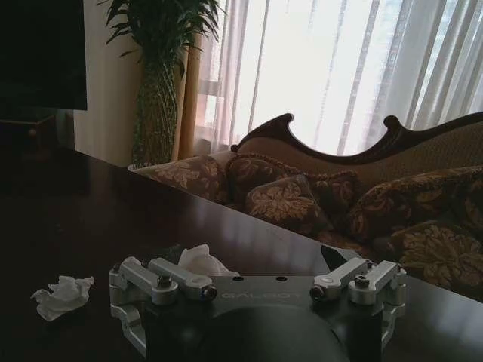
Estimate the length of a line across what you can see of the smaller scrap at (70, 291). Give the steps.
Actual span ≈ 6.1 cm
Edges: (36, 308), (94, 280)
Span in the image = √((94 − 36)² + (308 − 280)²) = 64 px
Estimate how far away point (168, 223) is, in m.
0.460
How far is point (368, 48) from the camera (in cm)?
188.1
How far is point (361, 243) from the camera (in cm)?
123.9
